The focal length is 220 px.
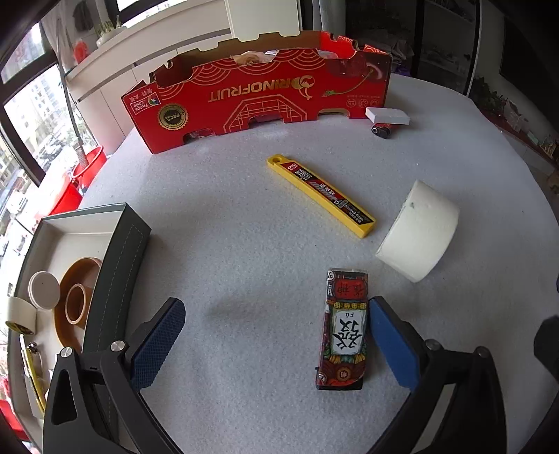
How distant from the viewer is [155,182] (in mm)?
189

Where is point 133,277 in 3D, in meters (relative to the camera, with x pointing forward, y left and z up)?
(0.130, 0.102, -0.028)

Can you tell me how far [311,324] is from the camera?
4.32 inches

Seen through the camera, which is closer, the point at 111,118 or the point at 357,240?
the point at 357,240

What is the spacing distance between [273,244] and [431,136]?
0.240 metres

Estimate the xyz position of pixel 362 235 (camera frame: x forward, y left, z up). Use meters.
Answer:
(0.129, -0.056, 0.002)

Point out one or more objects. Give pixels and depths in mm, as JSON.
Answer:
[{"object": "white tape roll", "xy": [419, 231], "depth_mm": 82}, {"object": "grey open box", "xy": [119, 265], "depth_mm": 115}, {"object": "small red patterned box", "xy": [344, 328], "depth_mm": 97}, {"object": "red-and-black lighter", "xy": [383, 131], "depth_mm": 182}, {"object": "red cardboard fruit box", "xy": [262, 94], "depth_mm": 179}, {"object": "yellow blade case", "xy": [320, 194], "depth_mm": 144}]

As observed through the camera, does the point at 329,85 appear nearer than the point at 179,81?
Yes

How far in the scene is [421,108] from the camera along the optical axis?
0.751 ft

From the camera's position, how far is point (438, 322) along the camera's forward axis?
9.7 centimetres

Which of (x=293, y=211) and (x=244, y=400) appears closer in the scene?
(x=244, y=400)

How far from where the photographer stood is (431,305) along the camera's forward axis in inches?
4.07

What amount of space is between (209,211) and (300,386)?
0.134m

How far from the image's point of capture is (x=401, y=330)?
72 mm

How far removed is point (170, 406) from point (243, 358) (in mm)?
60

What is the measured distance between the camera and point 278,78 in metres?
0.164

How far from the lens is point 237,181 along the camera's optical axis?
17.3 centimetres

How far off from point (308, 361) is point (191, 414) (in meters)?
0.076
